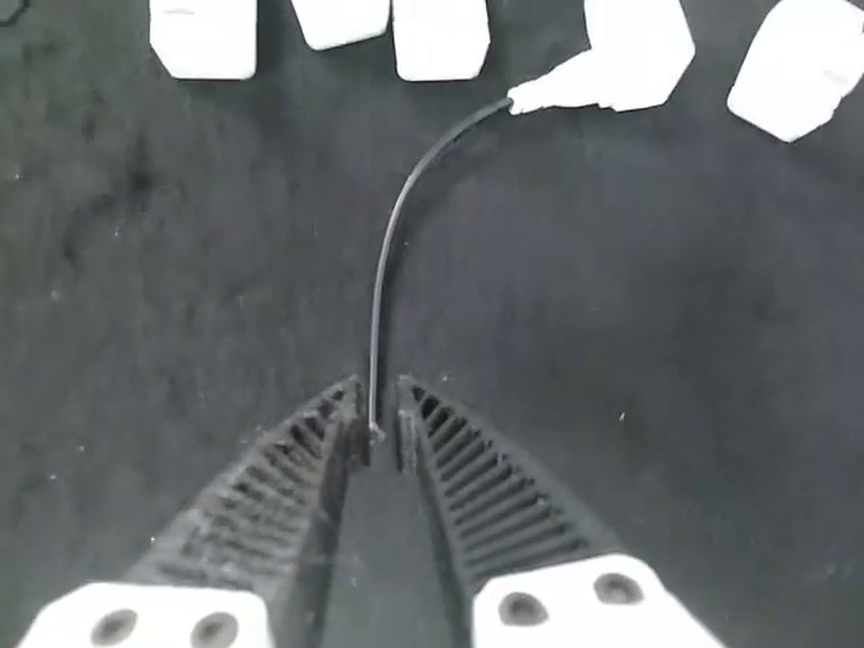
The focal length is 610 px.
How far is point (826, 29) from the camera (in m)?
0.189
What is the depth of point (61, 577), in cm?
18.2
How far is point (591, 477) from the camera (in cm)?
19.7
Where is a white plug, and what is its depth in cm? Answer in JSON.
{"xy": [637, 60], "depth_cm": 19.5}
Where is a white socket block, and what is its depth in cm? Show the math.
Pixel: (442, 37)
Endpoints: (394, 40), (489, 40)
Size in the image = 489 - 394 = 95 px
Actual size: about 3.1 cm
Depth = focal length * actual size / size in the image = 610 * 3.1 / 95 = 19.9 cm
